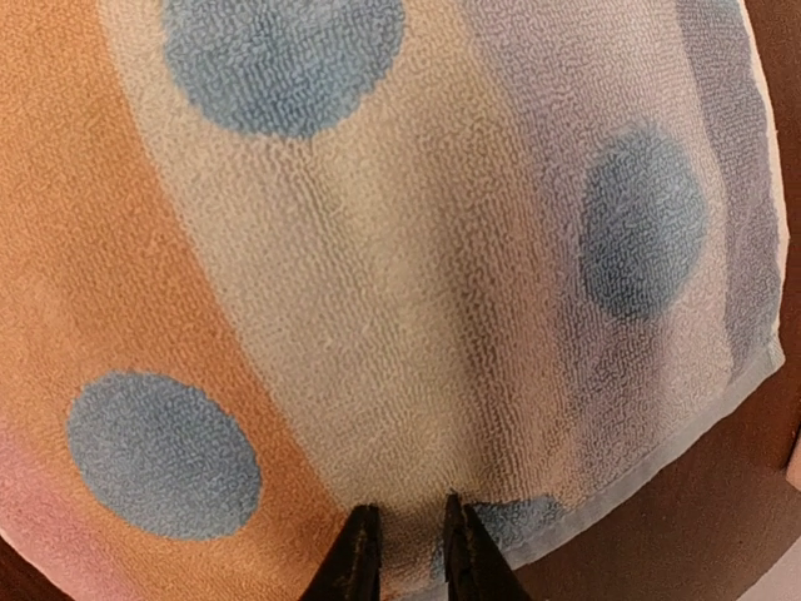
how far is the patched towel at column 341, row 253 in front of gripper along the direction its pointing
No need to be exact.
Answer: Around 1 cm
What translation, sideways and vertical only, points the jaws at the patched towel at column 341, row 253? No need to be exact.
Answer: Left by 1 cm / up by 6 cm
